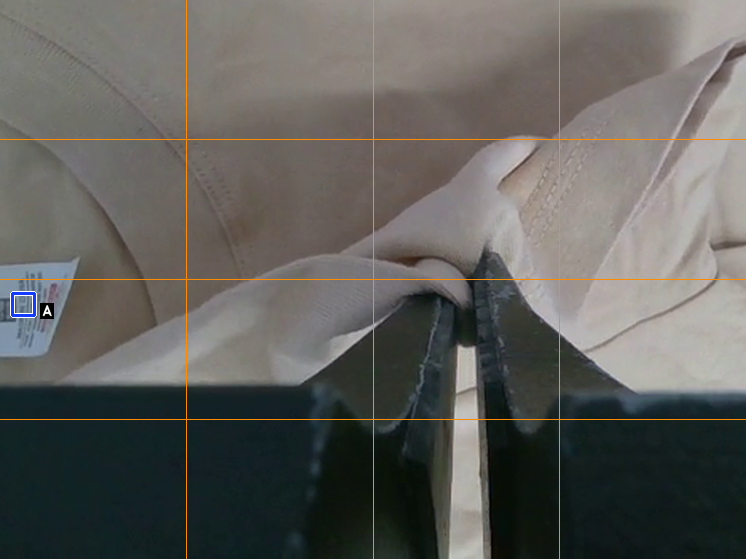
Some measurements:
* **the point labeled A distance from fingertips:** 0.123 metres
